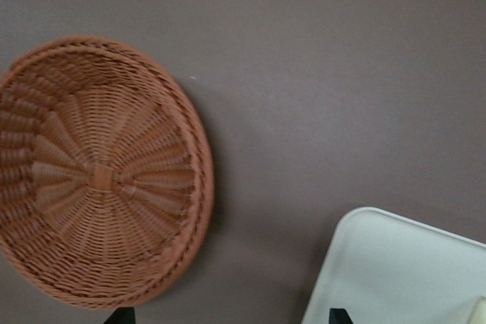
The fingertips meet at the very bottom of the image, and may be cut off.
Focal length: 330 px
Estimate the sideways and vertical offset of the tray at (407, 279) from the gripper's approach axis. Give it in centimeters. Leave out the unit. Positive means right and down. [17.5, 5.8]
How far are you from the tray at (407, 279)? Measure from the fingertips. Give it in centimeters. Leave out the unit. 26.1
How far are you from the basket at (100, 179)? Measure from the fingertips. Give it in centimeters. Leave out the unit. 30.0
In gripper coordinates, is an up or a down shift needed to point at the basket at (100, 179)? up
